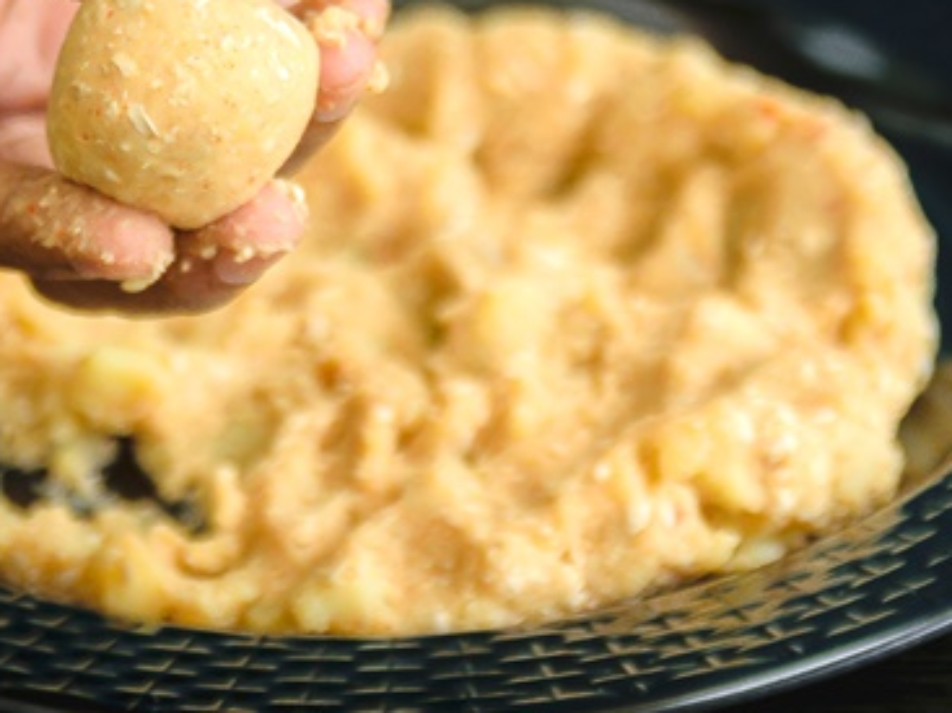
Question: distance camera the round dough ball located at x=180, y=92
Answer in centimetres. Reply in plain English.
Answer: The estimated depth of the round dough ball located at x=180, y=92 from the camera is 39.9 cm.

